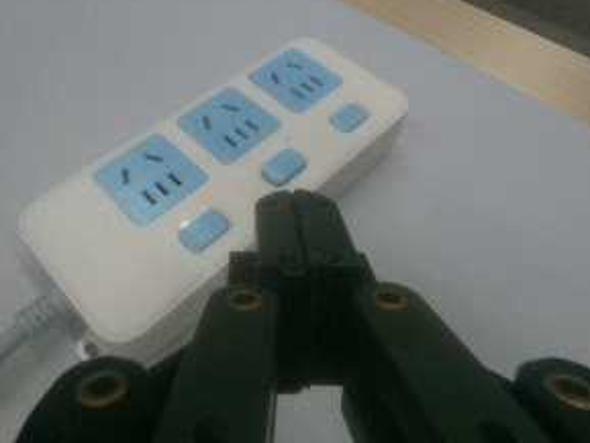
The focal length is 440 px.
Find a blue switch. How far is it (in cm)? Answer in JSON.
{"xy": [209, 225], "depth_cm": 16.4}
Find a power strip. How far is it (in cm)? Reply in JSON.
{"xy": [137, 227], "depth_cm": 16.2}
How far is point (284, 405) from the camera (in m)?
0.16
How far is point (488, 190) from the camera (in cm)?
21.3
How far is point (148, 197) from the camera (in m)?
0.17
